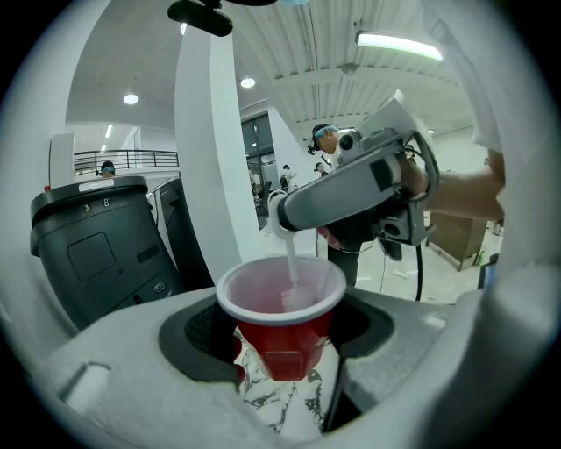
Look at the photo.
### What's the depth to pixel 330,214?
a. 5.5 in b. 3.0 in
b

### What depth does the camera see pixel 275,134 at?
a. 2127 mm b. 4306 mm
b

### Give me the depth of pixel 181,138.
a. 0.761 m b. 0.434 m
b

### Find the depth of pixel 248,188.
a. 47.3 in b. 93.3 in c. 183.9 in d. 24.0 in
d

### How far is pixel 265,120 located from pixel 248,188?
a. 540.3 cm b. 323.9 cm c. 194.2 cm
a

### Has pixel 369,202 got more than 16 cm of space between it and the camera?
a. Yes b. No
b

